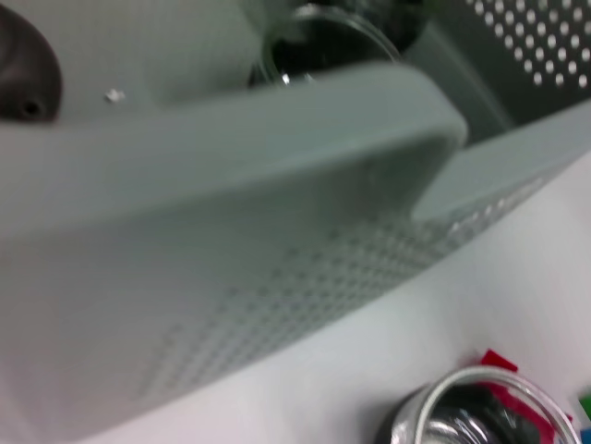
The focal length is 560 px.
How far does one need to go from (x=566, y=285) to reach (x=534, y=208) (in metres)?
0.049

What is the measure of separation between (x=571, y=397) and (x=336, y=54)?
205mm

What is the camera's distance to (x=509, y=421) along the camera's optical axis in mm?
249

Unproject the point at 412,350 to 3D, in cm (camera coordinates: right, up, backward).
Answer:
(5.7, -5.9, -26.5)

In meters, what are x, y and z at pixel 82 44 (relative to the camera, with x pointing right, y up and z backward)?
(-0.104, 0.091, -0.287)

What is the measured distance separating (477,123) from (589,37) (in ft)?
0.244

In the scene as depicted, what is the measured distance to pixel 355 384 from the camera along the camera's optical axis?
0.813ft

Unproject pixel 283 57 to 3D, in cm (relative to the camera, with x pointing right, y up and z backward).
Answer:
(-0.3, 7.9, -26.7)

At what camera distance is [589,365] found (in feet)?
0.968

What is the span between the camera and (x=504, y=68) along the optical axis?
352mm

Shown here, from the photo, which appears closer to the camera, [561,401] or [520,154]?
[520,154]

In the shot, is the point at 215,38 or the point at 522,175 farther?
the point at 215,38

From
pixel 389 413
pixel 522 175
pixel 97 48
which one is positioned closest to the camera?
pixel 522 175

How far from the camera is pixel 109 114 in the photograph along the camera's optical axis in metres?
0.272

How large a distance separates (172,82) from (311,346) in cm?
15.2

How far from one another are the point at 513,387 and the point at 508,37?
8.25 inches

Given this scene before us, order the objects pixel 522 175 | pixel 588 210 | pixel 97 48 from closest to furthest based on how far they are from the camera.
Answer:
pixel 522 175
pixel 97 48
pixel 588 210

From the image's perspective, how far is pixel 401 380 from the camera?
256 millimetres

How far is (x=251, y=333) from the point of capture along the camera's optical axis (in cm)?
16.7

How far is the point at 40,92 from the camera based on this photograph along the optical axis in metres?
0.242

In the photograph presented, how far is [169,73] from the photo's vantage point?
29.4 cm

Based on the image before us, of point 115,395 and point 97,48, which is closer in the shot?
point 115,395

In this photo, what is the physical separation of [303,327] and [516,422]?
0.114m
